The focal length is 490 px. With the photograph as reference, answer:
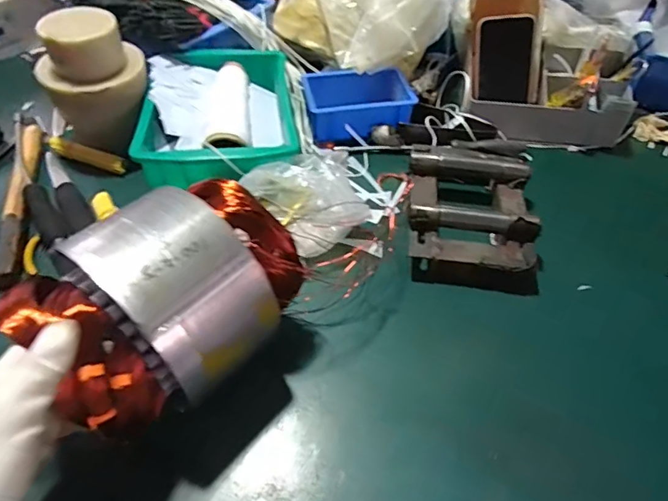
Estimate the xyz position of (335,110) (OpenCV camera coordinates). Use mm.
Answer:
(3, -182, 635)

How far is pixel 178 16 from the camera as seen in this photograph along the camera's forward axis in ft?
2.114

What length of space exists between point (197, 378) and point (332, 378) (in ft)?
0.428

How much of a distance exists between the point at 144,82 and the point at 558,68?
0.546 metres

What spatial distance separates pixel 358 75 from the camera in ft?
2.257

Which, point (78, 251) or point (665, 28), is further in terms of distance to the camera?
point (665, 28)

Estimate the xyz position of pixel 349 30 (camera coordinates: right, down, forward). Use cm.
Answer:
(2.3, -31.8, 70.4)

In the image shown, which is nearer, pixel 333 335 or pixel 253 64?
pixel 333 335

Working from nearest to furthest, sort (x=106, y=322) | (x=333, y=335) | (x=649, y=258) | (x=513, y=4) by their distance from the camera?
(x=106, y=322) < (x=333, y=335) < (x=649, y=258) < (x=513, y=4)

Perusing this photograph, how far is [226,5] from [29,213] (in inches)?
16.04

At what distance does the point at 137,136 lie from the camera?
0.544 metres

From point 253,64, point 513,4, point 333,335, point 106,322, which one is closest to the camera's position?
point 106,322

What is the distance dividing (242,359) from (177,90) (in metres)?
0.392

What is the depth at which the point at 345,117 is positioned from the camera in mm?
645

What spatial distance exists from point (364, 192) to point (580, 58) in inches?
14.91

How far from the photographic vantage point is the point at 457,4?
2.252 ft

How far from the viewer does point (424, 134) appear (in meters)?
0.661

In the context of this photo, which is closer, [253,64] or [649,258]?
[649,258]

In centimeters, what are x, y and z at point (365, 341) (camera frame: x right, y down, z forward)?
(3.0, 8.6, 45.9)

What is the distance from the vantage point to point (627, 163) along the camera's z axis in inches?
26.35

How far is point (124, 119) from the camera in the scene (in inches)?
23.39

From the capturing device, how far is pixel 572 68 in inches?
26.38

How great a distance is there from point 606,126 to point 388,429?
51.9 cm
